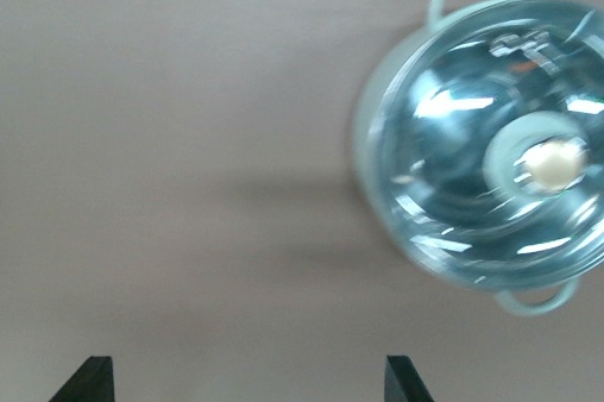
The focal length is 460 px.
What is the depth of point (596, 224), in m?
0.413
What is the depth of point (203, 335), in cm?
57.2
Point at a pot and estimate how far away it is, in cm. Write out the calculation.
Pixel: (504, 130)
Edges: (445, 278), (581, 2)
Span in pixels = √((581 − 445)² + (278 − 2)²) = 308 px
Physical span ≈ 24.2 cm
Distance from the camera = focal length × physical span ÷ span in pixels = 460 × 24.2 ÷ 308 = 36.1 cm
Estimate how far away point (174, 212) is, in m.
0.536
